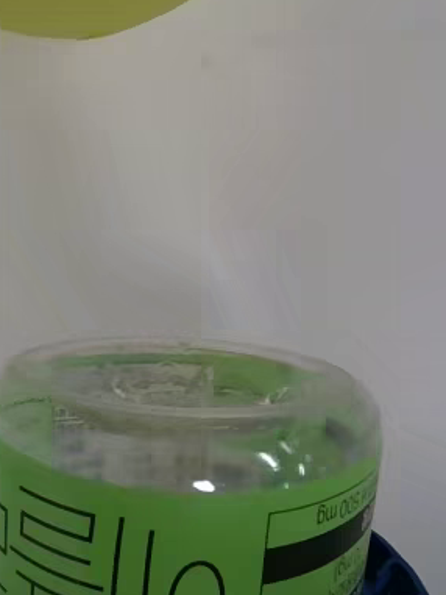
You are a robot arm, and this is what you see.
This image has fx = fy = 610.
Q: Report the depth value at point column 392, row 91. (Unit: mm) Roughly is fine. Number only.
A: 208
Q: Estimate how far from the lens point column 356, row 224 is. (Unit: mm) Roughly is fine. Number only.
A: 206
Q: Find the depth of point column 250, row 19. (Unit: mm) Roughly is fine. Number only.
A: 215
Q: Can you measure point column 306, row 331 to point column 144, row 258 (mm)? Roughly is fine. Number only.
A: 61
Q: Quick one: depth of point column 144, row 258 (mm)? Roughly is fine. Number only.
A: 214
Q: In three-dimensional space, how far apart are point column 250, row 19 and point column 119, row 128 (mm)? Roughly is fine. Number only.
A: 58
